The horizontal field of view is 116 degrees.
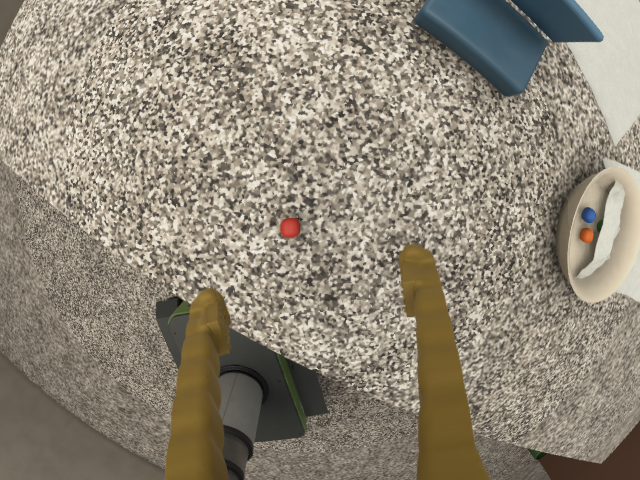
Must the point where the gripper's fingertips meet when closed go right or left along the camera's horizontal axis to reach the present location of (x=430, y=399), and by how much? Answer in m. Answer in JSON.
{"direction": "right", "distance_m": 0.031}

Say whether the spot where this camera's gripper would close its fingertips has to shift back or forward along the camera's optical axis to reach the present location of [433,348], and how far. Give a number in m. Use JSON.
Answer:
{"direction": "back", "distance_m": 0.086}

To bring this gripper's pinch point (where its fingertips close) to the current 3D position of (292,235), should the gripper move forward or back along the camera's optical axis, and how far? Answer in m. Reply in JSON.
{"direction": "forward", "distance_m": 0.160}

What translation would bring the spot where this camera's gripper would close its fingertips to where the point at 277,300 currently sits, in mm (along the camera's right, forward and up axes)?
(-46, 200, -46)

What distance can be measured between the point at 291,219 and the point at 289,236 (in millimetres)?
18

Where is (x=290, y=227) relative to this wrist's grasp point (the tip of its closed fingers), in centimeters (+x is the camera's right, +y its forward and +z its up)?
(-2.6, 15.7, 3.9)

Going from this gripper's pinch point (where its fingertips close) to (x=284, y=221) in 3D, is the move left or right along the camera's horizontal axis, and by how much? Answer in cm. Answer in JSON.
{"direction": "left", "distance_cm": 3.3}

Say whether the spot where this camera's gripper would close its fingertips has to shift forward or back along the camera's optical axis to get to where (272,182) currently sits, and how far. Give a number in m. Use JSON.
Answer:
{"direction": "forward", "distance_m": 0.166}

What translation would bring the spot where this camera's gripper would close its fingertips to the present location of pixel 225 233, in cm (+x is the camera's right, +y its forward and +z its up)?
(-10.3, 17.8, 3.4)

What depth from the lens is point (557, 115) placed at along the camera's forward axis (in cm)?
32.3

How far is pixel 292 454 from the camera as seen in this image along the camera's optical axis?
4.421 ft

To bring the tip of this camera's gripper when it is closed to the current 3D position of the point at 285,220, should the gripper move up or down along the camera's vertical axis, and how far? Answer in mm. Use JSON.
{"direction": "up", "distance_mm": 47}

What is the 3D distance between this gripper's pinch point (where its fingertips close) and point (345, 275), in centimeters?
19.9

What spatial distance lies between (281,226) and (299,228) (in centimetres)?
1.9

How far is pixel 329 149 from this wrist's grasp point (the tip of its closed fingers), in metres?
0.202

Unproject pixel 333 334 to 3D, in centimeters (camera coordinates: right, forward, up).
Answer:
(1.7, 38.6, -11.9)

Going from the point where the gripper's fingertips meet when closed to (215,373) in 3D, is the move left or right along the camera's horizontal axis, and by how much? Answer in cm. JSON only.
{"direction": "left", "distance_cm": 3.6}

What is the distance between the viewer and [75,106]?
300 millimetres

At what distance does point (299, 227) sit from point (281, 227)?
0.019 metres

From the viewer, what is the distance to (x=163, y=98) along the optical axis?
0.308m
